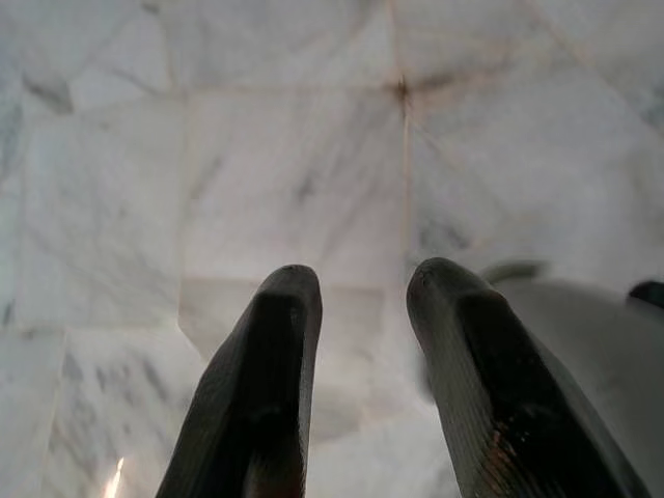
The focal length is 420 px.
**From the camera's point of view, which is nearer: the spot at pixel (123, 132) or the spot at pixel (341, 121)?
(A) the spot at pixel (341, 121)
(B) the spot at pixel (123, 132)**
(A) the spot at pixel (341, 121)

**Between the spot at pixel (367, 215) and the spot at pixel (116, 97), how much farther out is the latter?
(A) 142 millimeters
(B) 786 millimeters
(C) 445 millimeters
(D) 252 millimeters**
(A) 142 millimeters

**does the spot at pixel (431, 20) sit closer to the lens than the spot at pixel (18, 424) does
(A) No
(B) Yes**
(B) Yes

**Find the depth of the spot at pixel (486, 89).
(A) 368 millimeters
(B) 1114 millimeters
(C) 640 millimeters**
(C) 640 millimeters

